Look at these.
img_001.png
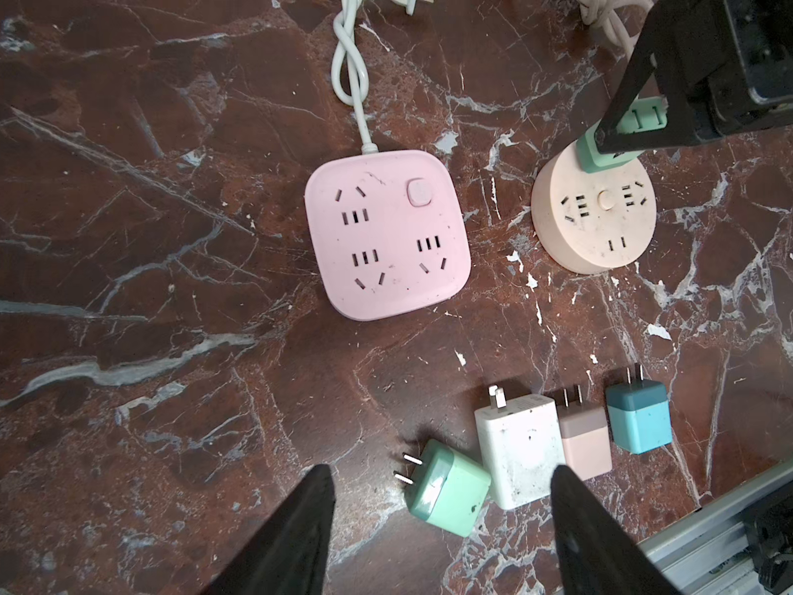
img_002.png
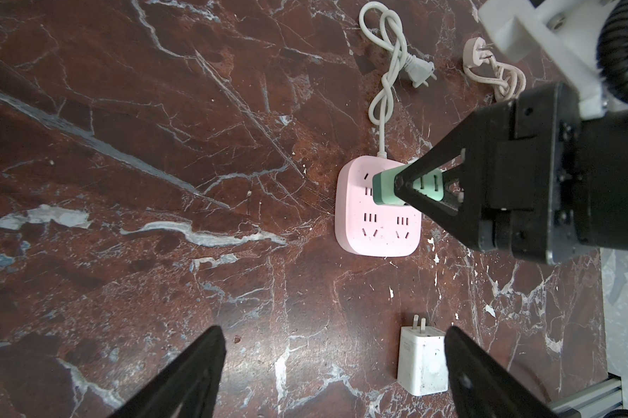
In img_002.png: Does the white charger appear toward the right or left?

Right

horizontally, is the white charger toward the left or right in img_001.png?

Right

